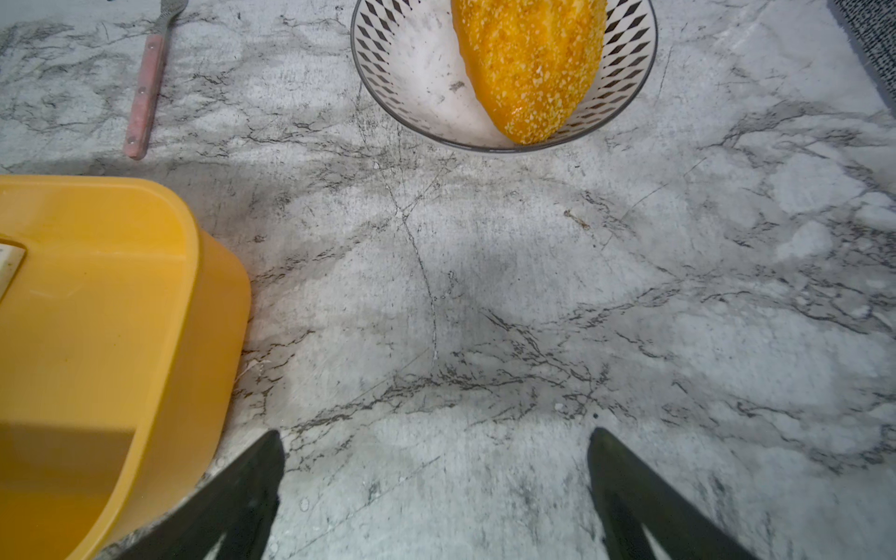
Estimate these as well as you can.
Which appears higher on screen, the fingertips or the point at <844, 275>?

The point at <844, 275> is higher in the picture.

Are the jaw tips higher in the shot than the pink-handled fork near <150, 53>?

No.

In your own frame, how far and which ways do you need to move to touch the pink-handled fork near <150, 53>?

To get to the pink-handled fork near <150, 53>: 10.0 in to the left, 5.0 in up and 10.4 in forward.

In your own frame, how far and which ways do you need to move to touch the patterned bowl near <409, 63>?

To get to the patterned bowl near <409, 63>: 1.0 in to the left, 4.5 in up and 9.1 in forward.

